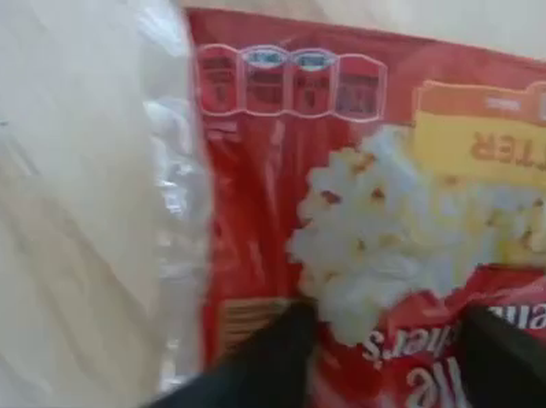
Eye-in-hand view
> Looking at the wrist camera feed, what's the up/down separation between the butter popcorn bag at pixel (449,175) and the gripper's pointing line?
3.5 cm up.
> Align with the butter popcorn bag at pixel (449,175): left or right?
Right.
